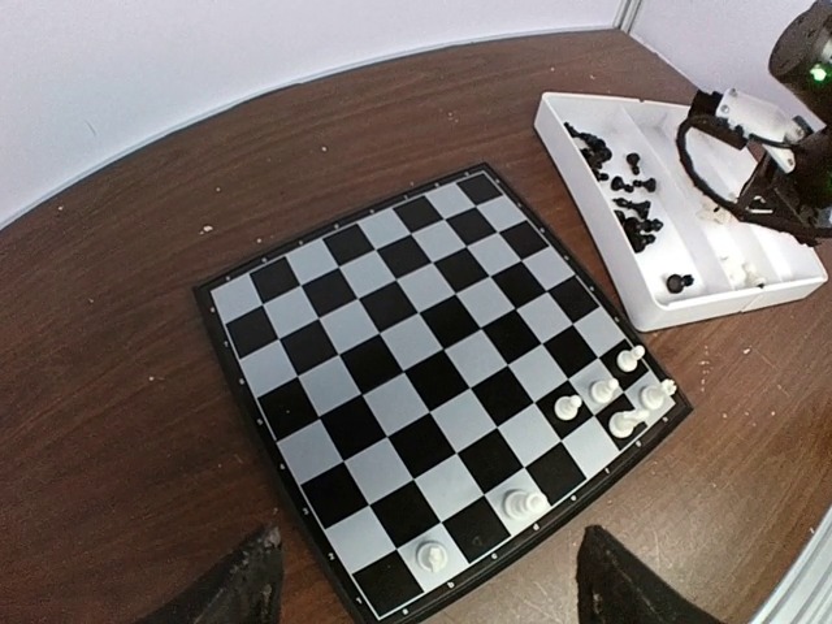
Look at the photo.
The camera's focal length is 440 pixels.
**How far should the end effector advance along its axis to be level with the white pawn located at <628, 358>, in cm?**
It's 19.9 centimetres.

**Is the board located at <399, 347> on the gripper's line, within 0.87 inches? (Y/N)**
N

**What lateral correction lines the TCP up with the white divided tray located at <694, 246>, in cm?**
25.4 centimetres right, approximately.

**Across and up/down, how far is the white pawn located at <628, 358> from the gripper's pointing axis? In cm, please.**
It's 14.3 centimetres right and 5.8 centimetres down.

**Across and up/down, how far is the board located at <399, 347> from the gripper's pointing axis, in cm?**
It's 2.2 centimetres left and 4.9 centimetres down.

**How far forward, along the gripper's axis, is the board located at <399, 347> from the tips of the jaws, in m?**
It's 0.200 metres.

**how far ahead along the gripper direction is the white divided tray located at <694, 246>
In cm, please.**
Roughly 30.5 centimetres ahead of the tips.

